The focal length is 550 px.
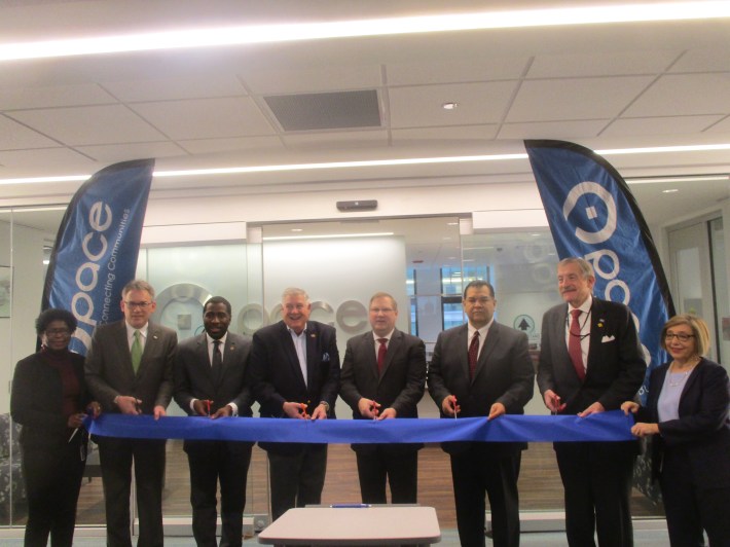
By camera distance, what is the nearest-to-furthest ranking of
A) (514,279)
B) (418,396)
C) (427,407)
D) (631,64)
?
1. (631,64)
2. (418,396)
3. (514,279)
4. (427,407)

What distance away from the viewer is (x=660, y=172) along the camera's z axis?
4531 millimetres

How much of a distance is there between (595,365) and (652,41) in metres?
1.64

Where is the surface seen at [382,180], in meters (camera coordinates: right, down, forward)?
(0.15, -0.80, 4.73)

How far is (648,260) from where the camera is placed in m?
3.95

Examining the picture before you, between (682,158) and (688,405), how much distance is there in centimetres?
241

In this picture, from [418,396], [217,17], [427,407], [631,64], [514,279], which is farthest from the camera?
[427,407]

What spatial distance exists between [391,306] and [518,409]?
0.95m

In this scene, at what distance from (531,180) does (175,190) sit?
3.10 metres

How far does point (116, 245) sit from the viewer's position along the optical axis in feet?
13.6

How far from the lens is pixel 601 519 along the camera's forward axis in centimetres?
296

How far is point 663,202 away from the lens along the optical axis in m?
5.54

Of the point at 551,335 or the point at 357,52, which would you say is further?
the point at 551,335

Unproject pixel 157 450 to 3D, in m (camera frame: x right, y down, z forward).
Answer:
(-1.27, 1.09, 3.38)

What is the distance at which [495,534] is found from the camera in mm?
3186

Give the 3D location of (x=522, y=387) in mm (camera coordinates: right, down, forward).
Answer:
(896, 645, 3119)

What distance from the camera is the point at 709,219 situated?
6.00m

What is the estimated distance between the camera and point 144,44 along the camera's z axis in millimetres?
2406

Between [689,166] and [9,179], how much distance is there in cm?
556

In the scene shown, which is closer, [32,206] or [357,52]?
[357,52]

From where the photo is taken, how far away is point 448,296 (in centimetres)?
632

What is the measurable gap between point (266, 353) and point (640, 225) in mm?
2787

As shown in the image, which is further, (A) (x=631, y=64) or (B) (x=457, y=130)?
(B) (x=457, y=130)
